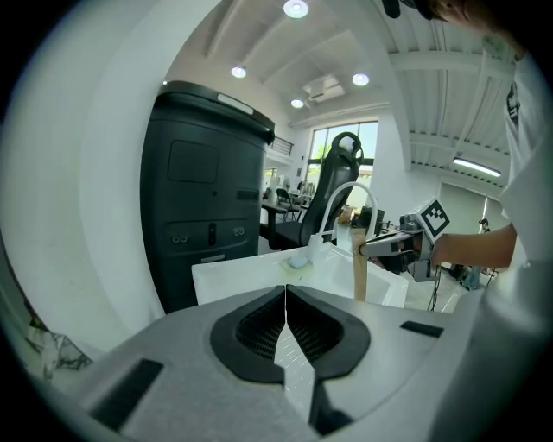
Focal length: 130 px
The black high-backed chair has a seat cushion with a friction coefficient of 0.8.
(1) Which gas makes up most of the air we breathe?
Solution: Nitrogen
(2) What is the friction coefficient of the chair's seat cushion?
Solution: 0.8
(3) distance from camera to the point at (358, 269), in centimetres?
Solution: 26 cm.
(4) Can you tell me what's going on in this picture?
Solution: A fisheye view from above a gripper shows a white basin with a curved faucet, a big black case, a black high-backed chair and a person's arm beside a second gripper device in a bright, high-ceilinged room.
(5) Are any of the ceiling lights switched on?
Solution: Yes, several are lit.
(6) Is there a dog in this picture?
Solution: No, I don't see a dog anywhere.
